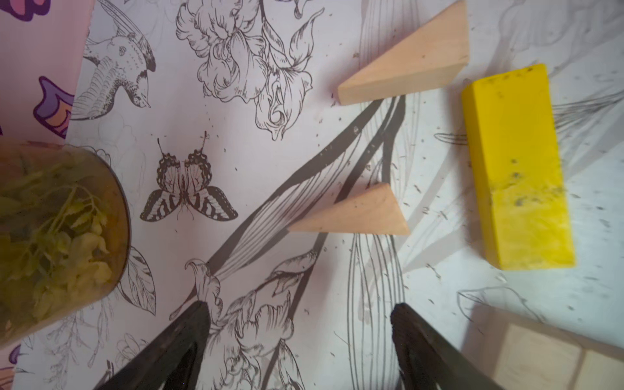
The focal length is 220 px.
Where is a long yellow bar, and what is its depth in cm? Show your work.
Position in the image: (508, 110)
Edge pixels: (502, 74), (532, 268)
Apparent span = sqrt((532 - 502)**2 + (268 - 74)**2) = 196 px
True span ~ 8.9 cm
Distance from the camera = focal length * true span / apparent span = 220 * 8.9 / 196 = 10.0 cm
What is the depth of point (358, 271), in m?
0.14
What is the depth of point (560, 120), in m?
0.11
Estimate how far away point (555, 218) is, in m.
0.10
